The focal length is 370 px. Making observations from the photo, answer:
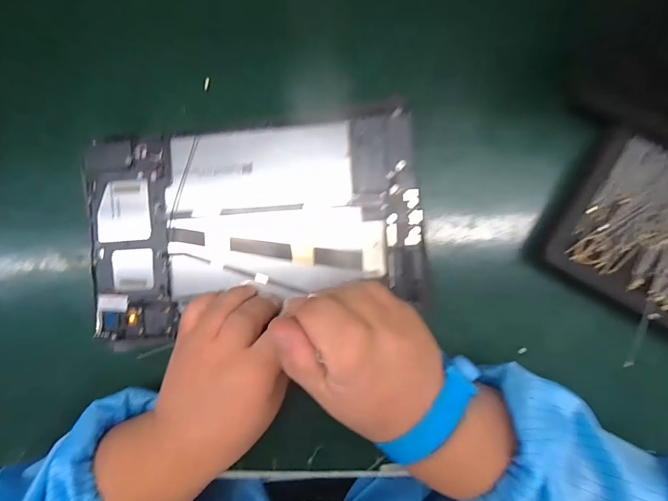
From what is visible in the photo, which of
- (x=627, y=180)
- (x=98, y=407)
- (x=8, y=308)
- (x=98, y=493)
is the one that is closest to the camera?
(x=98, y=493)

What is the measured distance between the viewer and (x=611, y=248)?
0.270 meters

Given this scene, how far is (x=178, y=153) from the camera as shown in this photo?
0.267 metres

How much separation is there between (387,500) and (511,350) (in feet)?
0.463

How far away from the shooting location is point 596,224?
271 mm

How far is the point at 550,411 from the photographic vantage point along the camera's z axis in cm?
21.1

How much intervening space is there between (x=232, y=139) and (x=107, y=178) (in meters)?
0.101

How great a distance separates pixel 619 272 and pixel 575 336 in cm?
5.3

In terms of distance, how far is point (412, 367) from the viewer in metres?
0.198

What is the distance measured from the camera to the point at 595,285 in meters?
0.272

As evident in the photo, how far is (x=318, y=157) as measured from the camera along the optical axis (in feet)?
0.863

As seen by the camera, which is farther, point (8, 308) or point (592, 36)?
point (8, 308)

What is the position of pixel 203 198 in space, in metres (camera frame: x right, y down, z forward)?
(-0.096, -0.038, 0.268)

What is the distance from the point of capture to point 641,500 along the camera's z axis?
184 millimetres

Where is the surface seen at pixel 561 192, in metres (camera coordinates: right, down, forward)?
(0.160, -0.041, 0.275)

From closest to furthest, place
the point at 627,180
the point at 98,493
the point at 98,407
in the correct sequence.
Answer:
the point at 98,493
the point at 98,407
the point at 627,180

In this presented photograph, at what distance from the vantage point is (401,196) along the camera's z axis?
0.263 m

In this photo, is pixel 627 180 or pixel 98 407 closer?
pixel 98 407

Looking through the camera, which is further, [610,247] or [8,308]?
[8,308]

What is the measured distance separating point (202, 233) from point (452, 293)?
0.628 ft

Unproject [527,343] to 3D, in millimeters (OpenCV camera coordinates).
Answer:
(142, 68, 286)

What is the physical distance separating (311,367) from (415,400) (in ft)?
0.195

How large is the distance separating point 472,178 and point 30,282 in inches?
14.46
